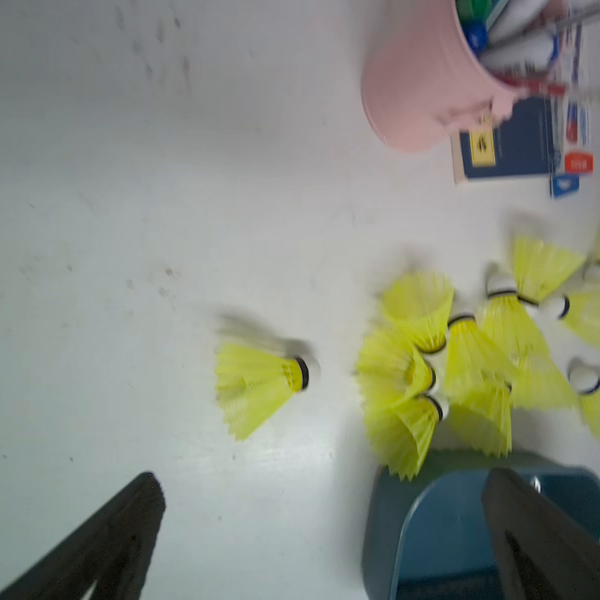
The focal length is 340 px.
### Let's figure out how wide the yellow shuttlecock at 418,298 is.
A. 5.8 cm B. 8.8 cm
A.

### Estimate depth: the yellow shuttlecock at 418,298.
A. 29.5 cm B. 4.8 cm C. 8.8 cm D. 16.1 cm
A.

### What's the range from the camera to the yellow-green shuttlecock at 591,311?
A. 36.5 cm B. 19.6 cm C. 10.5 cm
A.

